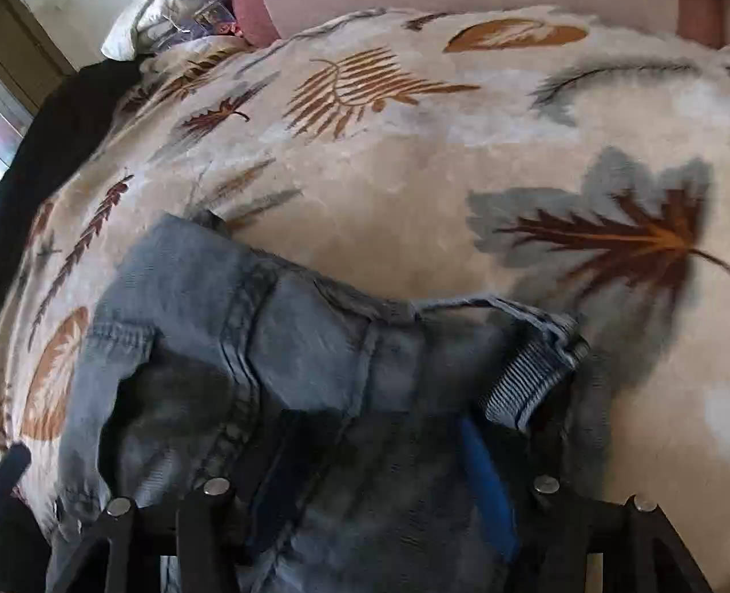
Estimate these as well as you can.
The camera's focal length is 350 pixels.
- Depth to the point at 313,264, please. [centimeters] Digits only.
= 17.6
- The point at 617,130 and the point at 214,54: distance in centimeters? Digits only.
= 60.0
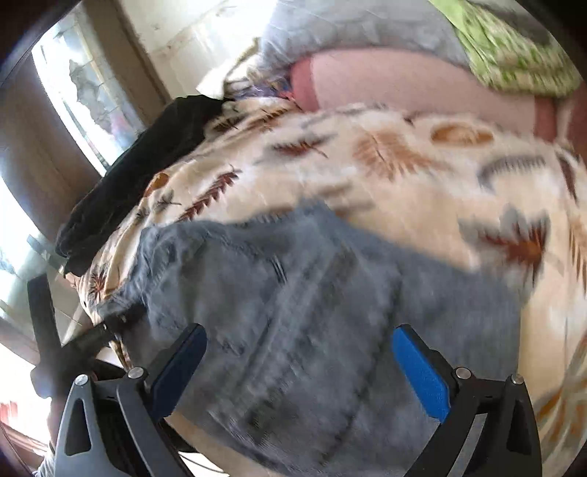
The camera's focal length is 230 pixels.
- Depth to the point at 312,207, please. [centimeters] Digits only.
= 24.8
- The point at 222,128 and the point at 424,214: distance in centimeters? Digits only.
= 62.5
